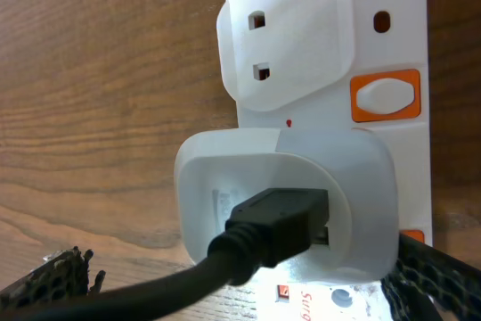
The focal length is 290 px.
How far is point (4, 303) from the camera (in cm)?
6.4
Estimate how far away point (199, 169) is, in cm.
9.2
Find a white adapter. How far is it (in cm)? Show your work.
Location: (324, 65)
Opposite edges: (185, 142), (428, 142)
Apparent size = 428 - 185 = 243 px
Physical size ~ 8.0 cm
Distance from the camera = focal length * physical size / apparent size = 290 * 8.0 / 243 = 9.5 cm
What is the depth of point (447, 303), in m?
0.065
